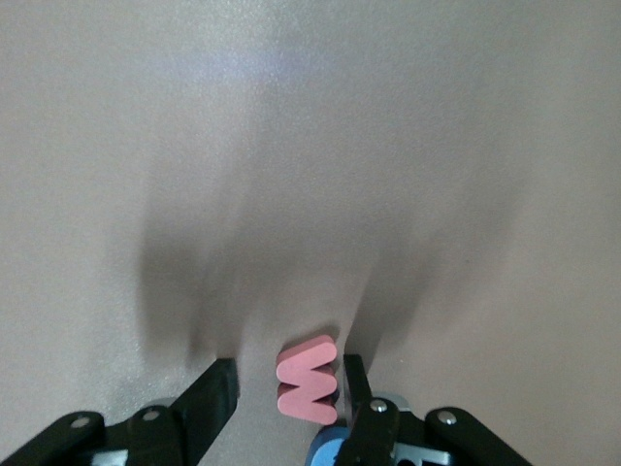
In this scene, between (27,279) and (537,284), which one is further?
(537,284)

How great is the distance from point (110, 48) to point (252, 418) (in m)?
0.150

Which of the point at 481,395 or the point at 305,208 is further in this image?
the point at 481,395

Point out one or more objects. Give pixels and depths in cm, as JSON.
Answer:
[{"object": "pink letter", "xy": [308, 380], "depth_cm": 14.8}]

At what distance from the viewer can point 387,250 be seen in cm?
15.0

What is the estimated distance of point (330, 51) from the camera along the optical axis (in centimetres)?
13.5

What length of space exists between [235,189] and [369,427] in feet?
0.296

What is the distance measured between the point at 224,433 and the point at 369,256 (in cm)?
9.5

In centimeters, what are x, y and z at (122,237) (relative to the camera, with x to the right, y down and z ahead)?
(-7.0, 0.1, 13.7)

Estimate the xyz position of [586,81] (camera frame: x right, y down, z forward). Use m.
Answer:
(0.109, -0.061, 0.148)

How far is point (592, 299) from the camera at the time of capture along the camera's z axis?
0.166 meters

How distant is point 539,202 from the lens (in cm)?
15.5

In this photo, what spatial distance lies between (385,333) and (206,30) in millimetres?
133

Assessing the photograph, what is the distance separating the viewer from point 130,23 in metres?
0.126

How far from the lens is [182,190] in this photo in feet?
0.450

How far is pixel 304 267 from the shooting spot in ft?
0.484

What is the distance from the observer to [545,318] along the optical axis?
165 millimetres
